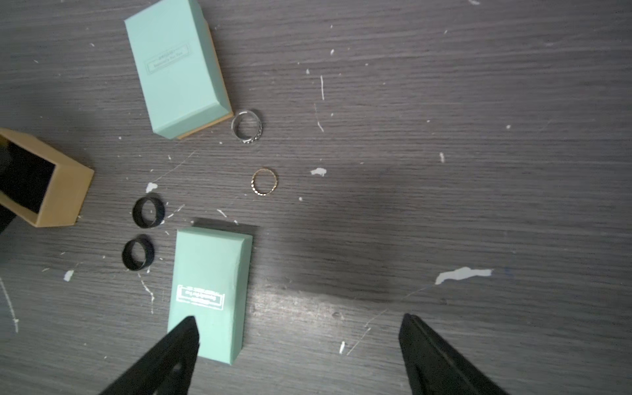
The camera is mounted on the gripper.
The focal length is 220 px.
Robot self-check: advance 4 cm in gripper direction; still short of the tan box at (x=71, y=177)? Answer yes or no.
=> Yes
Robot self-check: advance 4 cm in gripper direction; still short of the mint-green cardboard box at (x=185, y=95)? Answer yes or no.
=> Yes
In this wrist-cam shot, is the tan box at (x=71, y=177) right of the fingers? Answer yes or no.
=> No
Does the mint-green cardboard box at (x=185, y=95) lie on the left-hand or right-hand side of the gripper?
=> Left
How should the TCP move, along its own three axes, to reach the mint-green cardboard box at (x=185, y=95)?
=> 8.1 cm to the left, then 8.0 cm up, then 9.6 cm forward
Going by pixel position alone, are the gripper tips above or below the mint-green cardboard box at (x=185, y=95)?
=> Below
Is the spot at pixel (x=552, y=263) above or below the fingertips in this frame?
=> Above
